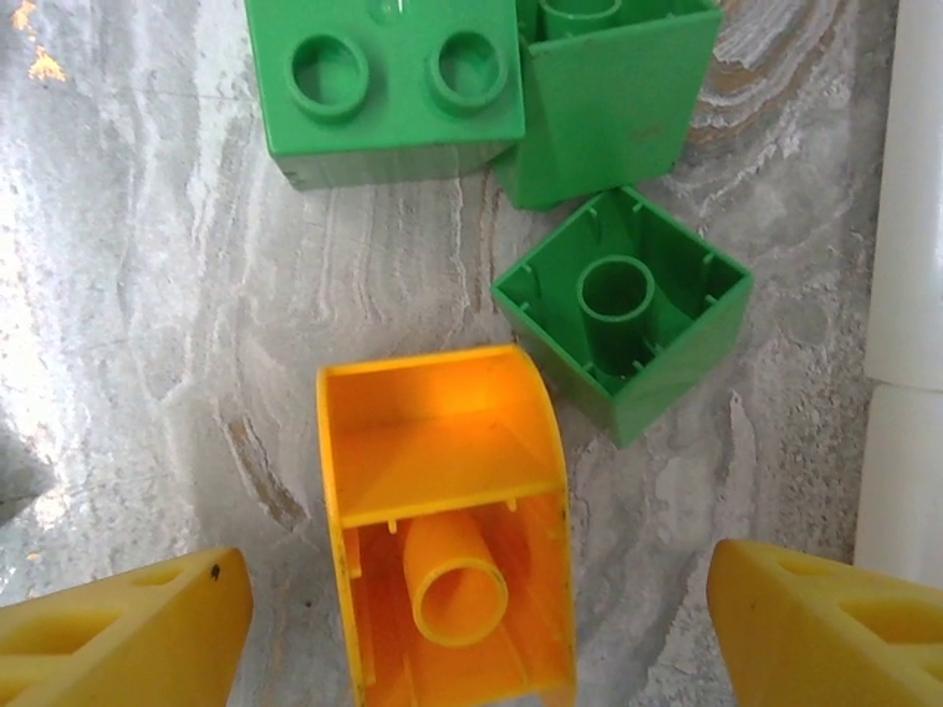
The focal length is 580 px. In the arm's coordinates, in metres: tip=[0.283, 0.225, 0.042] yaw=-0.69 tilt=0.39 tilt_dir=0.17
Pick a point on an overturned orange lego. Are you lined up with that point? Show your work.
Overturned orange lego: pixel (444, 501)
Spot straight below the gripper: (480, 571)
Offset right in the picture ≈ -0.009 m
Offset up in the picture ≈ 0.019 m
Picture right, in the arm's axes = (cos(yaw), sin(yaw)) = (cos(-0.69), sin(-0.69)) = (0.771, -0.637)
Picture up, in the arm's axes = (-sin(yaw), cos(yaw)) = (0.637, 0.771)
Move = offset right × picture right + offset up × picture up = -0.009 × (0.771, -0.637) + 0.019 × (0.637, 0.771) = (0.005, 0.020) m
Target = tip + move = (0.283, 0.225) + (0.005, 0.020) = (0.288, 0.245) m
Distance to move = √(0.005² + 0.020²) = 0.021 m
Lined up (within 0.02 m)? 0.021 ≥ 0.02, so no
